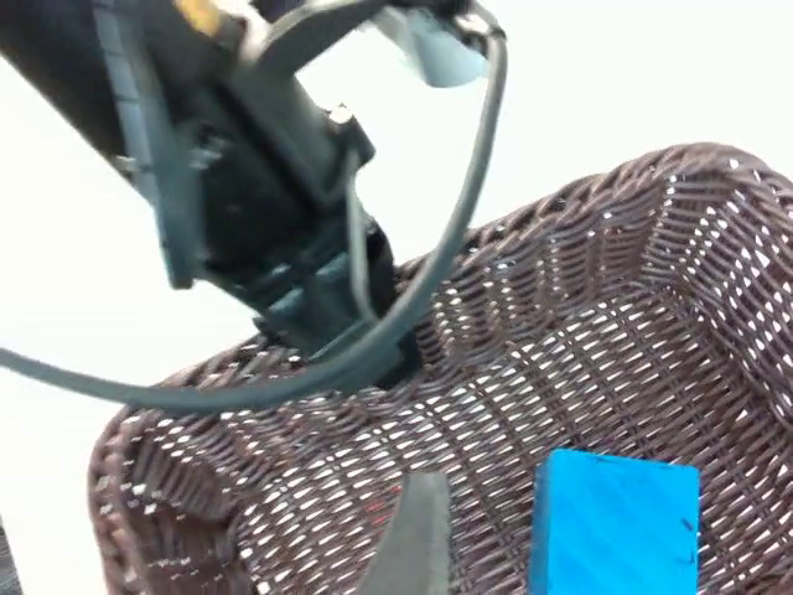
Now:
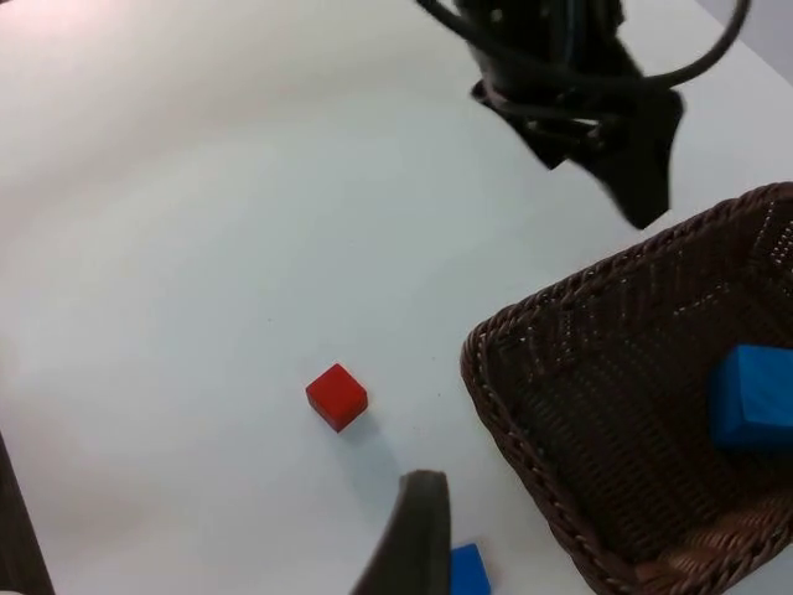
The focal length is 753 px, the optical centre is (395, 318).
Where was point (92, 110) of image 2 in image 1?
hidden
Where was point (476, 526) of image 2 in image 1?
out of view
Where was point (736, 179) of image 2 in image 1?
out of view
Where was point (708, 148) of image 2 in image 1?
out of view
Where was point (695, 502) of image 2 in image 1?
out of view
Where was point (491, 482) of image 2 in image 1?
out of view
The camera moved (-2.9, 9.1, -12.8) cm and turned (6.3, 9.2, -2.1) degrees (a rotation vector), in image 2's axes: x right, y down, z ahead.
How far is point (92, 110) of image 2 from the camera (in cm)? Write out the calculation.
In image 1: hidden, so can't triangulate
Estimated depth ~ 63.6 cm
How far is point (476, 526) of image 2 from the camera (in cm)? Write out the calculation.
In image 1: out of view, so can't triangulate
Estimated depth ~ 47.4 cm
